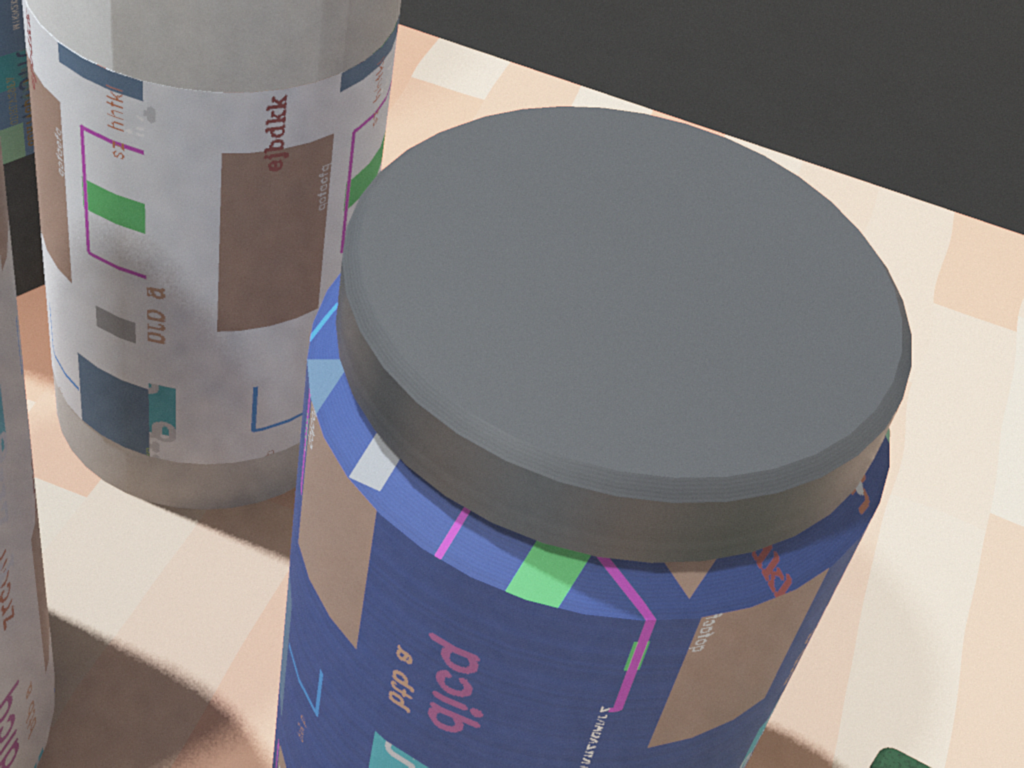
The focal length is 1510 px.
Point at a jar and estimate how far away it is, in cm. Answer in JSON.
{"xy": [579, 449], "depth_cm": 17.0}
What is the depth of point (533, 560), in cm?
18.0
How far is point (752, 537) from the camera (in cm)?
17.9
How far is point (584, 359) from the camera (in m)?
0.181
